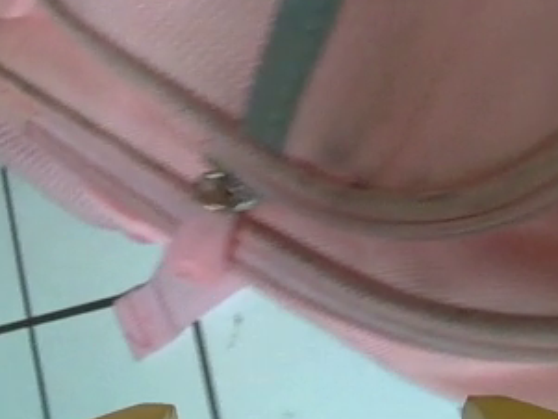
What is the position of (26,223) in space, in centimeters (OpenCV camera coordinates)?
(-11.5, 0.6, 33.8)

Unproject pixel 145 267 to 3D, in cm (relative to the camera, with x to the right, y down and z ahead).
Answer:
(-5.3, 2.3, 29.4)

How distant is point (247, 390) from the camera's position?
26.8 centimetres

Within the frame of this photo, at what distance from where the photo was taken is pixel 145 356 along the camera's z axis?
297mm

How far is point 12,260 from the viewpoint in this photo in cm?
34.5

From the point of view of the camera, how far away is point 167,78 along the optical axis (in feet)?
0.546

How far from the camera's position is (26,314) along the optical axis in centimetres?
34.0

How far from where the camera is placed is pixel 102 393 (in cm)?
31.2

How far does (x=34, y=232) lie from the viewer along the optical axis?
1.100 ft

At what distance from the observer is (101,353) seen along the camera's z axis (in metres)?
0.312

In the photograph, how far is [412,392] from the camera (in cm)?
23.0

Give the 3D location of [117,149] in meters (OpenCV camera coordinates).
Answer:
(-0.040, -0.015, 0.183)
